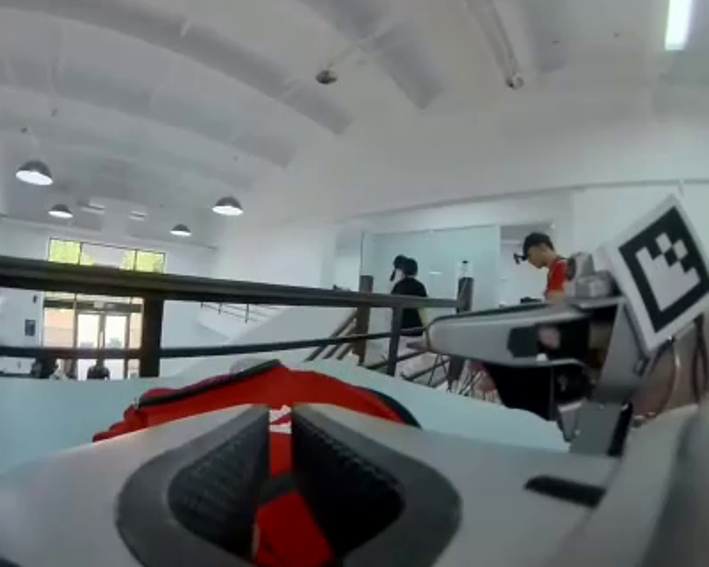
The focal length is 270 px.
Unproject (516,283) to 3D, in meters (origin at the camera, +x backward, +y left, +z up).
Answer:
(-5.320, -3.240, -0.027)

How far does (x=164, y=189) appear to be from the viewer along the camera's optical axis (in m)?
4.720

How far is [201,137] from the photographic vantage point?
365.2 cm

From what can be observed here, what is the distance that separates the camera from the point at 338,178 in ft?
13.388

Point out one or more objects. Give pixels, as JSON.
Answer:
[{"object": "backpack", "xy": [237, 390]}]

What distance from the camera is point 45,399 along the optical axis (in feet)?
0.919

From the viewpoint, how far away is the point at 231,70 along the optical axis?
8.236ft

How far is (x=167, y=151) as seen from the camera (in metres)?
3.772

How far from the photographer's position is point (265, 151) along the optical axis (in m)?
4.294

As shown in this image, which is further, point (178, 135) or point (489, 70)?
point (178, 135)

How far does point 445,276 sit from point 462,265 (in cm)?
184.7

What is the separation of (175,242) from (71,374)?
3.944 m

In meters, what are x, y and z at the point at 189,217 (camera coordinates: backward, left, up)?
(-5.650, 4.027, 1.653)

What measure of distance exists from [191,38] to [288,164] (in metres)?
2.826

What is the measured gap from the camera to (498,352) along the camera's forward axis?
0.545 feet

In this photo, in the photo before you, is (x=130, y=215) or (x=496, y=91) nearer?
(x=496, y=91)

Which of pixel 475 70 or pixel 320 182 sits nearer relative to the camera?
pixel 475 70

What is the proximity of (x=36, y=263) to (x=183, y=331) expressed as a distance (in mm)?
6065
